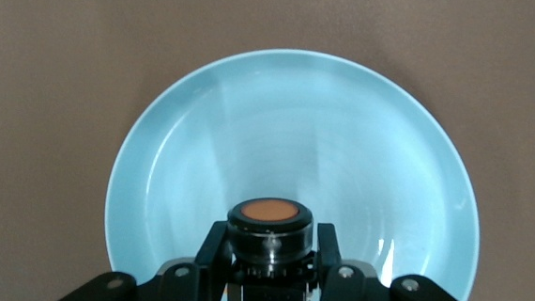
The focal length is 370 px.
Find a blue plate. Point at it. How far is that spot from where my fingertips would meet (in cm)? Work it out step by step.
Where the fingertips would meet: at (273, 255), depth: about 16.4 cm
Blue plate: at (306, 127), depth: about 18.7 cm
Ahead = object depth - fingertip depth = 18.7 - 16.4 = 2.3 cm
Right of the fingertips: about 1.6 cm
Down from the fingertips: about -5.7 cm
Distance = sqrt(ahead^2 + right^2 + down^2) = sqrt(2.3^2 + 1.6^2 + (-5.7)^2) = 6.4 cm
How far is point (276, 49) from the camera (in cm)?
18.7
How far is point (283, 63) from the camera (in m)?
0.176
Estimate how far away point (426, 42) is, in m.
0.180
